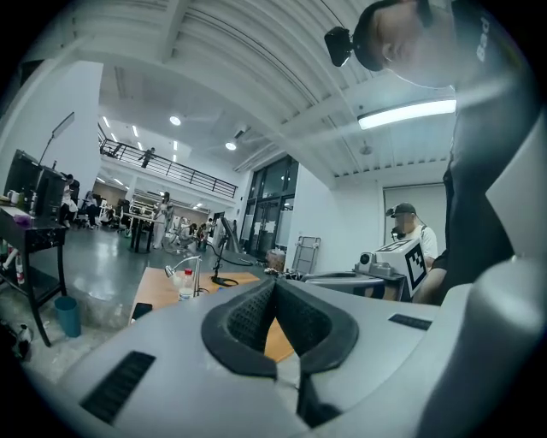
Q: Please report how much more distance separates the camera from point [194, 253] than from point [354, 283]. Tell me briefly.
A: It's 3.30 m deeper.
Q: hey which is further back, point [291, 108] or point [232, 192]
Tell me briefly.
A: Point [232, 192], by depth.
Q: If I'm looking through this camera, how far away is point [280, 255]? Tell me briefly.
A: It's about 3.69 m away.
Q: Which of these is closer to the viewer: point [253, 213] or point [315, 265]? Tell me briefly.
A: Point [315, 265] sits closer.
